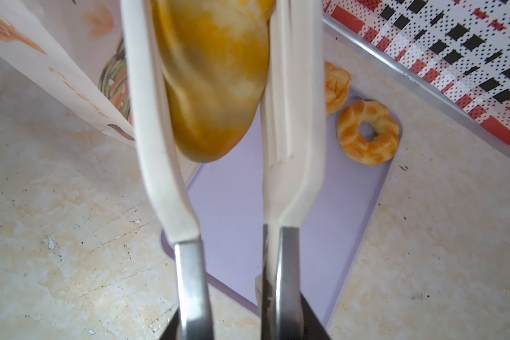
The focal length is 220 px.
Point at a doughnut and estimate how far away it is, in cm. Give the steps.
Location: (373, 153)
Endpoints: (366, 164), (369, 101)
Apparent size = √((369 − 366)² + (164 − 101)²) = 63 px
Physical size ≈ 10.0 cm
Distance = focal length × physical size / apparent size = 220 × 10.0 / 63 = 34.9 cm
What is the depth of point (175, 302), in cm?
30.9
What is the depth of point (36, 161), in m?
0.33
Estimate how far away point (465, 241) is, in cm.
36.3
